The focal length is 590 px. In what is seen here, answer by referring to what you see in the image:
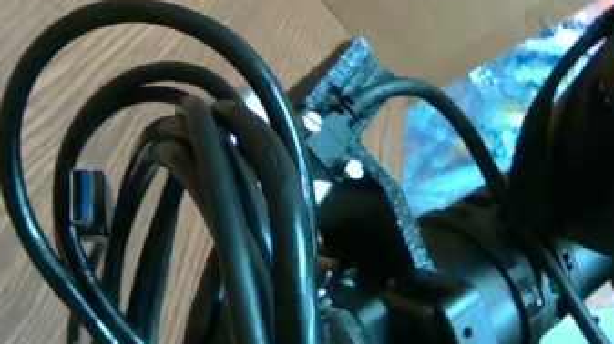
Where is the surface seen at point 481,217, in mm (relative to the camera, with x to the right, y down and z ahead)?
(62, 16, 215)

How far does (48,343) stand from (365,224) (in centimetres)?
24.4

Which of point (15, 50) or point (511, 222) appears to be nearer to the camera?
point (511, 222)

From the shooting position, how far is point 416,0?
33.57 inches

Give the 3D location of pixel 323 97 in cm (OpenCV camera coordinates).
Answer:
(0.5, -2.1, 16.8)

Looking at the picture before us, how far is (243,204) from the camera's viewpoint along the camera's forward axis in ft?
0.275

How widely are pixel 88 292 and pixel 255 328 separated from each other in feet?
0.258

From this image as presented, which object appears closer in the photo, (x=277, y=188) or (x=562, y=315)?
(x=277, y=188)

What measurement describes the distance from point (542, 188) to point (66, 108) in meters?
0.341

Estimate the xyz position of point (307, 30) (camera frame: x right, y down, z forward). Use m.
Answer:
(0.000, -0.193, 0.793)

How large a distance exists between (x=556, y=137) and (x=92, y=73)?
14.62 inches

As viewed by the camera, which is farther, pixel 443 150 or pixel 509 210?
pixel 443 150

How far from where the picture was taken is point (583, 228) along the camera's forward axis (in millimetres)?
191

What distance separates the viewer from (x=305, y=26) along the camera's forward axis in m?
0.793

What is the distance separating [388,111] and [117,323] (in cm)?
78.1

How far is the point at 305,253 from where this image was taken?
8.0cm

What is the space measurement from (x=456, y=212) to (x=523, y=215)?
0.024 meters

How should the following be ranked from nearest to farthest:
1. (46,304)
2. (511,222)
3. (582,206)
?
(582,206) → (511,222) → (46,304)

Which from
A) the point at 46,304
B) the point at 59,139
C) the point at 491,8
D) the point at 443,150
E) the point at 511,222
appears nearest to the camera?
the point at 511,222

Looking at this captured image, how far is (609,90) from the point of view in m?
0.162

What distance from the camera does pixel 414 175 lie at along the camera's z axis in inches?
40.45

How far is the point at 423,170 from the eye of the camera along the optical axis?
3.382ft

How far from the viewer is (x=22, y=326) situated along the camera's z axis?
33.5 centimetres
